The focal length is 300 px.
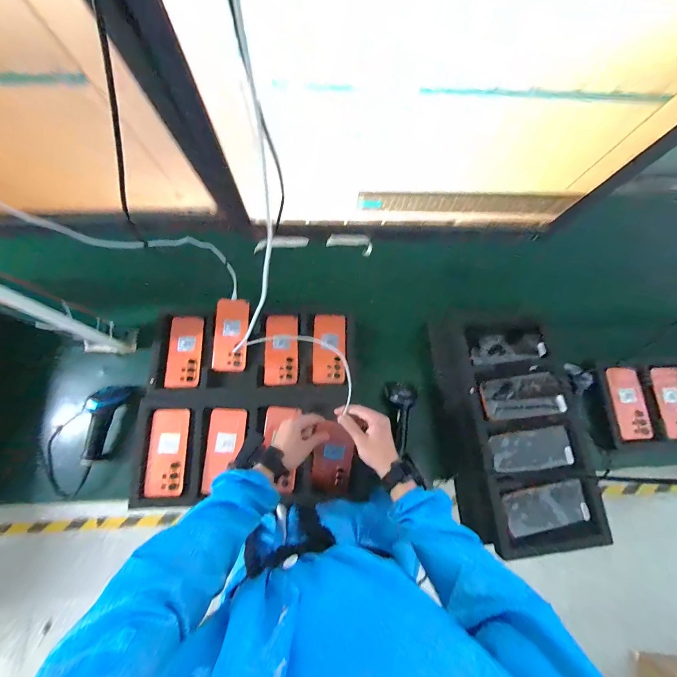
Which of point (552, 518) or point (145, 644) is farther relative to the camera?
point (552, 518)

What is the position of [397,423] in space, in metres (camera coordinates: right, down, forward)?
(0.139, 0.199, 0.704)

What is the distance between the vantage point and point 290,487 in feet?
2.134

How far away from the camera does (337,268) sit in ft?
2.554

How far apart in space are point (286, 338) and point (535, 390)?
23.08 inches

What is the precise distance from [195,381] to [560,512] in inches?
33.14

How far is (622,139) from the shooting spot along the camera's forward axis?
238mm

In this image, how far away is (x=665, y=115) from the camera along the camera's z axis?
0.714ft

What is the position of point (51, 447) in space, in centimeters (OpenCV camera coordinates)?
(-69.2, 26.3, 72.9)

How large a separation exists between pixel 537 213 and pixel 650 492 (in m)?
2.169

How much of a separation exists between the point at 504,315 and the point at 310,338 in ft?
1.508

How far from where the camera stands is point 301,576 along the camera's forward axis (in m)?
0.372

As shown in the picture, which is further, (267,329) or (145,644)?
(267,329)

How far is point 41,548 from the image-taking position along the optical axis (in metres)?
1.627

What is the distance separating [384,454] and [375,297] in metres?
0.397

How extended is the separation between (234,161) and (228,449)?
593 mm

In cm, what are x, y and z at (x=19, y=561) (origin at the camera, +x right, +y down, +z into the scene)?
(-165.0, 115.3, 156.2)

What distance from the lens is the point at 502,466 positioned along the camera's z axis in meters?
0.624

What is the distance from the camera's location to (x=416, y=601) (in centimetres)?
31.2

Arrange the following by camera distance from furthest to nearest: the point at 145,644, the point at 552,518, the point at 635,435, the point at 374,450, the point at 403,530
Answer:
the point at 635,435 > the point at 552,518 > the point at 374,450 > the point at 403,530 > the point at 145,644

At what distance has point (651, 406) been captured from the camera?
781 millimetres

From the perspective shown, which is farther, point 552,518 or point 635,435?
point 635,435

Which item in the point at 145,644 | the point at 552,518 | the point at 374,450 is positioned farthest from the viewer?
the point at 552,518
